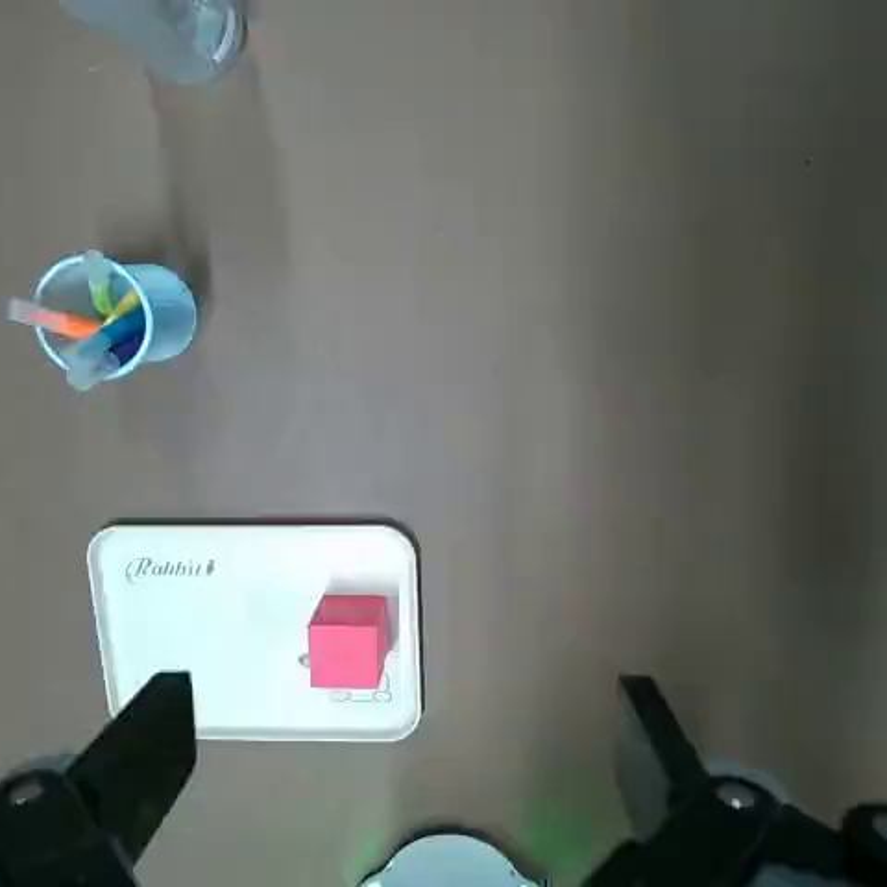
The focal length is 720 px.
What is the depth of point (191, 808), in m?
0.731
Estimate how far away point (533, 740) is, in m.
0.697
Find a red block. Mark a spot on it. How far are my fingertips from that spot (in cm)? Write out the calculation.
Where the fingertips would meet: at (408, 686), depth ~ 15.6 cm
Red block: at (346, 645), depth ~ 61.2 cm
Ahead = object depth - fingertip depth = 61.2 - 15.6 = 45.6 cm
Right of the fingertips ~ -7.7 cm
Down from the fingertips ~ 11.3 cm
Straight-line distance = sqrt(ahead**2 + right**2 + down**2) = sqrt(45.6**2 + (-7.7)**2 + 11.3**2) = 47.6 cm
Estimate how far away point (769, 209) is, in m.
0.576
